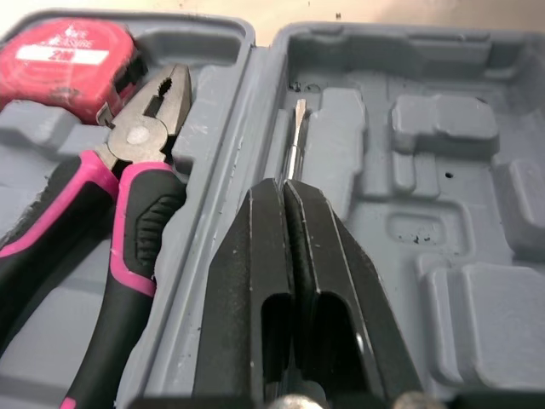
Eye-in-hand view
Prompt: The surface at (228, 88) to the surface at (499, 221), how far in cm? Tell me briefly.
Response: Looks like 10.6 centimeters.

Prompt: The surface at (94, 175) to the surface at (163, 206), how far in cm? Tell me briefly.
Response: Looks like 2.8 centimeters.

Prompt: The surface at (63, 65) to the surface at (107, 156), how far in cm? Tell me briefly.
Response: Looks like 5.7 centimeters.

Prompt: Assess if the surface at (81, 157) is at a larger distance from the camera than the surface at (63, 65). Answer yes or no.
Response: No

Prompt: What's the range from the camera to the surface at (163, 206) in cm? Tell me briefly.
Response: Its depth is about 10.4 centimeters.

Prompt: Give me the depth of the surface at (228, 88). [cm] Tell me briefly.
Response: Estimated at 13.4 centimeters.

